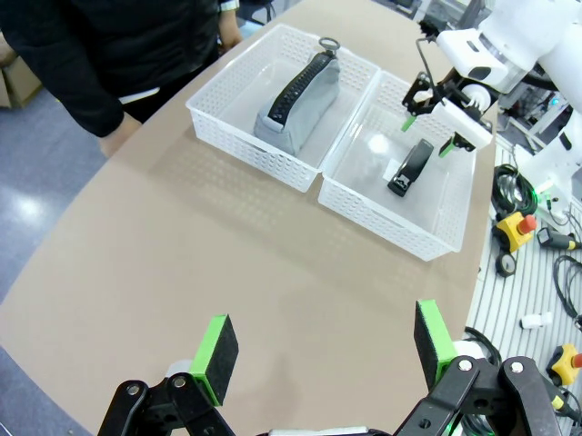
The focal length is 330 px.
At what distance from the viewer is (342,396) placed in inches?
14.57

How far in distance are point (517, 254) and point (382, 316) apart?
1.712 feet

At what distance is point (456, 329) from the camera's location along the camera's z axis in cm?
43.5

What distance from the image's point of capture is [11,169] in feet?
4.337

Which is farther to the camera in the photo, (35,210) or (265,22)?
(265,22)

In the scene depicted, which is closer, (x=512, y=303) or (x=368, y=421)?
(x=368, y=421)

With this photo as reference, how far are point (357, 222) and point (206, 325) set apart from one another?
0.255 meters

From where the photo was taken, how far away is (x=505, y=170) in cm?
77.0

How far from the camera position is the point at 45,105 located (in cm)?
152.9

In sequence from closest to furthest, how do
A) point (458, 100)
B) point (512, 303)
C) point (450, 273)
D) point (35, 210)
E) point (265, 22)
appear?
point (458, 100) → point (450, 273) → point (512, 303) → point (35, 210) → point (265, 22)

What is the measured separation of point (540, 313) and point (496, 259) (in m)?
0.196

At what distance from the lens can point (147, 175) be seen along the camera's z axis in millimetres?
452

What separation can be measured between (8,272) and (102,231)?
1.289 meters

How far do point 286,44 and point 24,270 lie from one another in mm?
603

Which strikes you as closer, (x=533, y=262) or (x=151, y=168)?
(x=151, y=168)

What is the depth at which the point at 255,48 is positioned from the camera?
52.0 cm

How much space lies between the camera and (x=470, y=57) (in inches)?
12.09

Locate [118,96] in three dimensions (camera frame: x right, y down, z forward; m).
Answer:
(-0.362, -0.263, 0.587)

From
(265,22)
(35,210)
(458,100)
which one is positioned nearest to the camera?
(458,100)

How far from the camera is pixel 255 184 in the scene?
477 mm

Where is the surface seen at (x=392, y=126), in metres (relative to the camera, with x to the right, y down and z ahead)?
(0.189, -0.182, 0.585)

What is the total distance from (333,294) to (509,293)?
50.8 cm

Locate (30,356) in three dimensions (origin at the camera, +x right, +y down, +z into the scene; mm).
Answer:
(-343, 175, 307)
